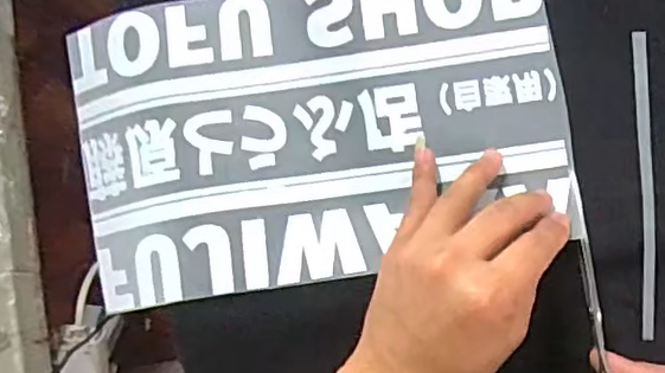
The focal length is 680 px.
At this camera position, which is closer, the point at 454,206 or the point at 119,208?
the point at 454,206

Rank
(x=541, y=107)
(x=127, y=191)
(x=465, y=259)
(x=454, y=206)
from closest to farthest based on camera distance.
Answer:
(x=465, y=259) → (x=454, y=206) → (x=541, y=107) → (x=127, y=191)

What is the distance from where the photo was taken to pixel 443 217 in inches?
13.71

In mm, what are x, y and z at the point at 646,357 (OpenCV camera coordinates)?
(184, 100, 373)

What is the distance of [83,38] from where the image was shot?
47.3 centimetres

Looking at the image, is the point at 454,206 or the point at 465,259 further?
the point at 454,206

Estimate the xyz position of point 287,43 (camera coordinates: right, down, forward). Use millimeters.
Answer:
(-26, -88, 438)

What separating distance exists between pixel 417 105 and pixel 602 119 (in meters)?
0.111

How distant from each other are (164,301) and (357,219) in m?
0.128

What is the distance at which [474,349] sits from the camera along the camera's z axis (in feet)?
1.043

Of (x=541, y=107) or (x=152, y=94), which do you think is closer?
(x=541, y=107)

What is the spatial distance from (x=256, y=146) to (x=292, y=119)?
27 millimetres

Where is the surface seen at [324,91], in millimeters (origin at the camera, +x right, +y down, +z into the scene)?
(-4, -57, 425)

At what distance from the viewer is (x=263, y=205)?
41.5 centimetres

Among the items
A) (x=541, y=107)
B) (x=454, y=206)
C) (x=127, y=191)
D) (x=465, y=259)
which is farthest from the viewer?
(x=127, y=191)

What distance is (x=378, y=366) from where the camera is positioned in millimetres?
338

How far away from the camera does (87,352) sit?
2.164 ft

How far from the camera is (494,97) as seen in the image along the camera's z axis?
1.329ft

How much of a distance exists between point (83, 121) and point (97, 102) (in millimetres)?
18

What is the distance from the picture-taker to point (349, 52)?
1.408 ft

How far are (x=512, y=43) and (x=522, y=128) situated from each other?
0.053m

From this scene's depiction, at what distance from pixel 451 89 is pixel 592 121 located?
8.6cm

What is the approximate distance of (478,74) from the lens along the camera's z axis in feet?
1.345
